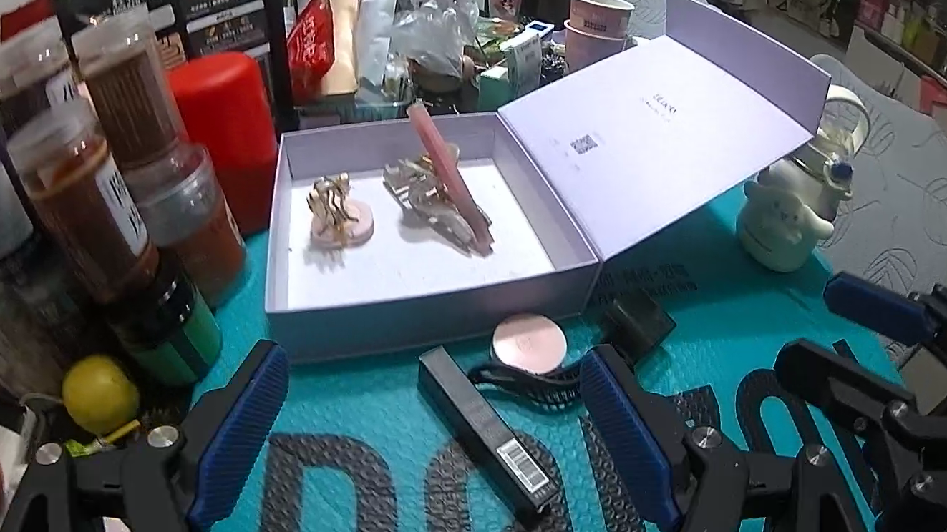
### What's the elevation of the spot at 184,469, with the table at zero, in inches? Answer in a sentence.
It's 7.1 inches up.

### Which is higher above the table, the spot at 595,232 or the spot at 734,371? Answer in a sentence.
The spot at 595,232 is higher.

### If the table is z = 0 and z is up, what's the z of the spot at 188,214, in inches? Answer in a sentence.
It's 3.4 inches up.

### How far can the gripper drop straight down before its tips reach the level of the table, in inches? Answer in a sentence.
The drop is 5.8 inches.

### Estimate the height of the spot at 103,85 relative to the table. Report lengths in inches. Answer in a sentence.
It's 7.4 inches up.

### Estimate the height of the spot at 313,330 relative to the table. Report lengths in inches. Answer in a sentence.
Its height is 1.4 inches.

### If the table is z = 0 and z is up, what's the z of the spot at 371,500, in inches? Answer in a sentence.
Its height is 0.0 inches.

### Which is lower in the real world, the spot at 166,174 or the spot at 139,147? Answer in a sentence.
The spot at 166,174 is lower.

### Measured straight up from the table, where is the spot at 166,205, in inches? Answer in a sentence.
Its height is 4.0 inches.

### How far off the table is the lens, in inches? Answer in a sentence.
It's 10.1 inches up.

